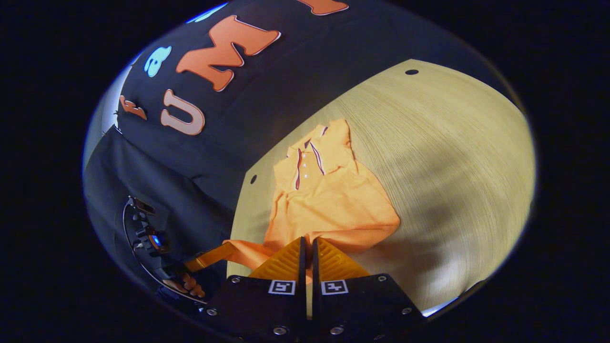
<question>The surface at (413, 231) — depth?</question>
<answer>Approx. 0.161m.</answer>
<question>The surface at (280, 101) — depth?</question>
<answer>Approx. 0.543m.</answer>
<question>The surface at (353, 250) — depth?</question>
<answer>Approx. 0.152m.</answer>
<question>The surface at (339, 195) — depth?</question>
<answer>Approx. 0.290m.</answer>
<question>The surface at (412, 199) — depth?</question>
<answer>Approx. 0.187m.</answer>
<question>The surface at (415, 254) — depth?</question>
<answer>Approx. 0.138m.</answer>
